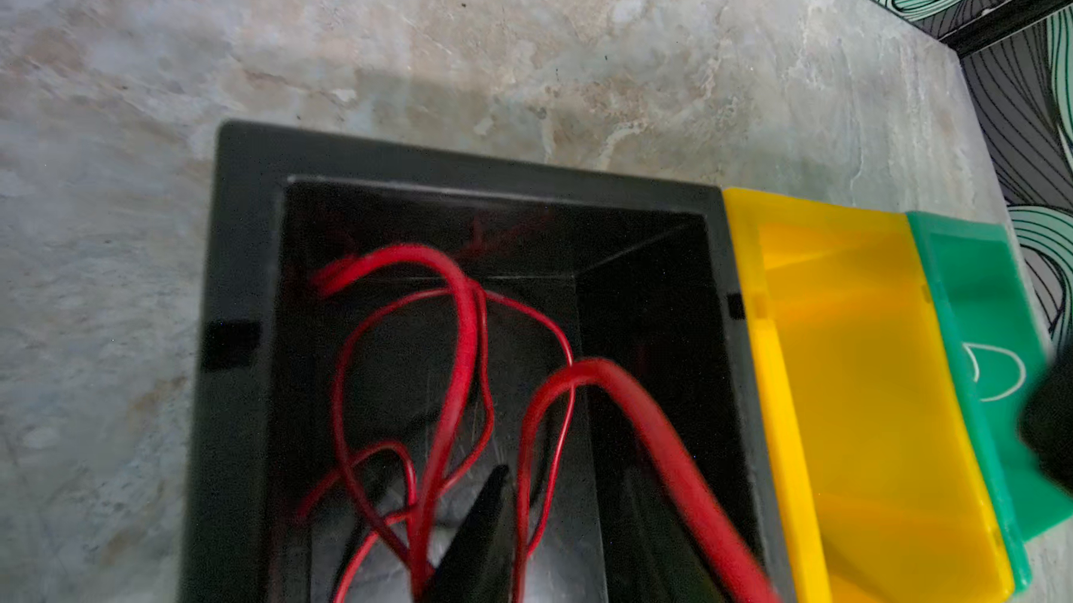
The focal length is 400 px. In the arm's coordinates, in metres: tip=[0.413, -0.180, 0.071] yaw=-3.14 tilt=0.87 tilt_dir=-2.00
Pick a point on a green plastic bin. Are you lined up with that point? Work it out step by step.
Green plastic bin: at (994, 350)
Going straight down, the gripper lands at: (486, 454)
Offset right in the image ≈ 0.285 m
Offset up in the image ≈ 0.041 m
Image right, in the arm's axes = (cos(yaw), sin(yaw)) = (cos(-3.14), sin(-3.14)) = (-1.000, -0.002)
Image up, in the arm's axes = (-sin(yaw), cos(yaw)) = (0.002, -1.000)
Move = offset right × image right + offset up × image up = 0.285 × (-1.000, -0.002) + 0.041 × (0.002, -1.000) = (-0.285, -0.042) m
New position = tip + move = (0.413, -0.180) + (-0.285, -0.042) = (0.128, -0.222) m
Distance to move = √((-0.285)² + (-0.042)²) = 0.288 m
Lined up (within 0.02 m)? 0.288 ≥ 0.02, so no
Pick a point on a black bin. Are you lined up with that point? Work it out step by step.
Black bin: at (305, 193)
Going straight down, the gripper lands at: (486, 454)
Offset right in the image ≈ -0.059 m
Offset up in the image ≈ 0.052 m
Image right, in the arm's axes = (cos(yaw), sin(yaw)) = (cos(-3.14), sin(-3.14)) = (-1.000, -0.002)
Image up, in the arm's axes = (-sin(yaw), cos(yaw)) = (0.002, -1.000)
Move = offset right × image right + offset up × image up = -0.059 × (-1.000, -0.002) + 0.052 × (0.002, -1.000) = (0.059, -0.052) m
New position = tip + move = (0.413, -0.180) + (0.059, -0.052) = (0.472, -0.232) m
Distance to move = √(0.059² + (-0.052)²) = 0.079 m
Lined up (within 0.02 m)? 0.079 ≥ 0.02, so no
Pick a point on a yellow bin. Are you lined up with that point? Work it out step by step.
Yellow bin: at (883, 496)
Going straight down, the gripper lands at: (486, 454)
Offset right in the image ≈ 0.171 m
Offset up in the image ≈ -0.022 m
Image right, in the arm's axes = (cos(yaw), sin(yaw)) = (cos(-3.14), sin(-3.14)) = (-1.000, -0.002)
Image up, in the arm's axes = (-sin(yaw), cos(yaw)) = (0.002, -1.000)
Move = offset right × image right + offset up × image up = 0.171 × (-1.000, -0.002) + (-0.022) × (0.002, -1.000) = (-0.171, 0.022) m
New position = tip + move = (0.413, -0.180) + (-0.171, 0.022) = (0.242, -0.158) m
Distance to move = √((-0.171)² + 0.022²) = 0.172 m
Lined up (within 0.02 m)? 0.172 ≥ 0.02, so no
